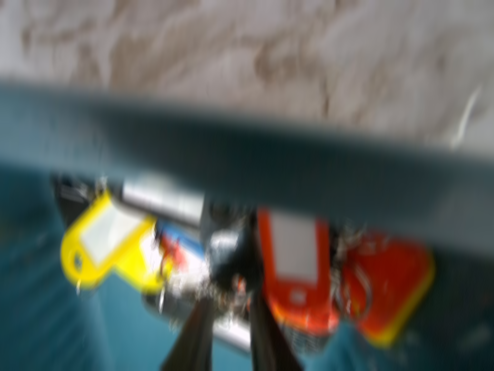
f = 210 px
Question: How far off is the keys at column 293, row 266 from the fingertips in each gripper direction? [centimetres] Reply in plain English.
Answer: 2.0 cm to the right, 3.2 cm up and 1.0 cm back in the gripper frame.

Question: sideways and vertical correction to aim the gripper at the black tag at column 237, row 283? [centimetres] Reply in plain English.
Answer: You'd go 0.1 cm to the right and 2.1 cm up.

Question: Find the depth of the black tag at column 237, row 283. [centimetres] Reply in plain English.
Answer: Looks like 8.0 cm.

